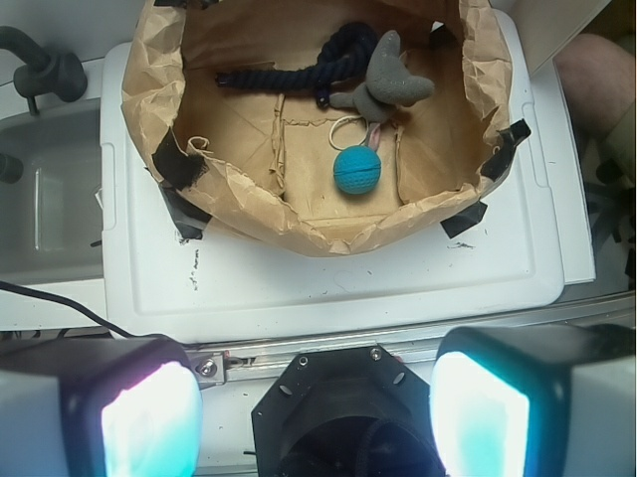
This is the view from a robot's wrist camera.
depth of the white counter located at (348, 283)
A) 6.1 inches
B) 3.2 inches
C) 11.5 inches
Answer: C
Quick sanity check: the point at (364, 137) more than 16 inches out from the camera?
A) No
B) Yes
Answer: A
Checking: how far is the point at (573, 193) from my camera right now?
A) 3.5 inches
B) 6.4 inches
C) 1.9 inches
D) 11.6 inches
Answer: D
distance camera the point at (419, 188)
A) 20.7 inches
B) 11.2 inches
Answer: B
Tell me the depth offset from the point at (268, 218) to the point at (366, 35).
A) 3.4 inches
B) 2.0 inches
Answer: A
